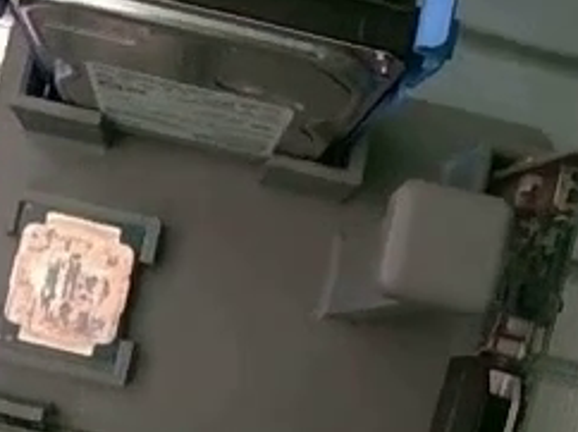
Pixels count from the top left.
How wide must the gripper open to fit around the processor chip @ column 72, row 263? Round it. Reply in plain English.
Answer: Close to 4 centimeters.
